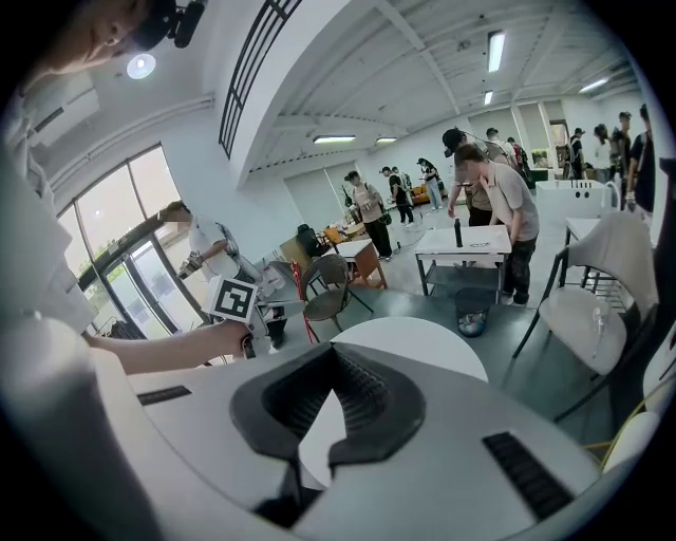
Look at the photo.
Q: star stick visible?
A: no
